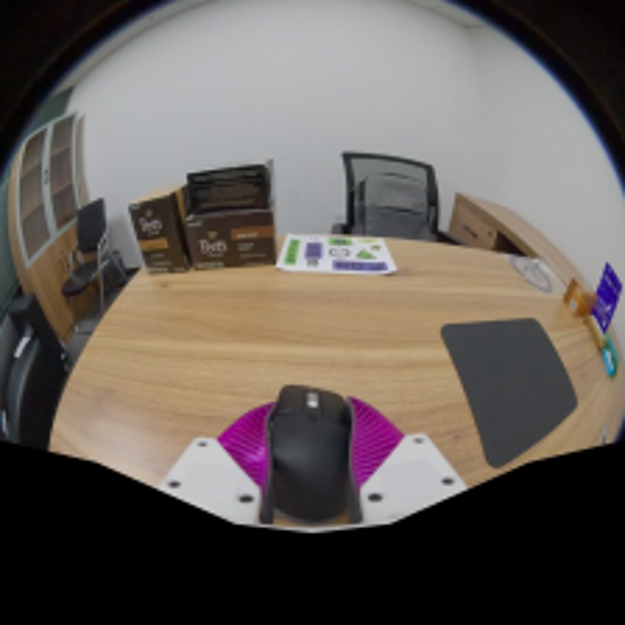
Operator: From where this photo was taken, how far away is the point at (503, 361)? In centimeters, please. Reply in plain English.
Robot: Seen from the camera, the point at (503, 361) lies at a depth of 24.5 cm.
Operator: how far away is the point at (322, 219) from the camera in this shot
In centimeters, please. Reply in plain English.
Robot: The point at (322, 219) lies at roughly 156.8 cm from the camera.
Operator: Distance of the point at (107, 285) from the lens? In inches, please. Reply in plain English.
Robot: Along the camera's viewing axis, the point at (107, 285) is 58.9 in out.
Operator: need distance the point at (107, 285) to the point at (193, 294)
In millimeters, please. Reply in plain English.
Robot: Going straight from the point at (107, 285) to the point at (193, 294) covers 1950 mm.
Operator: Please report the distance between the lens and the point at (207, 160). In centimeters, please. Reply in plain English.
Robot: In this image, the depth of the point at (207, 160) is roughly 126.9 cm.
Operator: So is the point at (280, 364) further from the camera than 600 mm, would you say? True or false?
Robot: False.
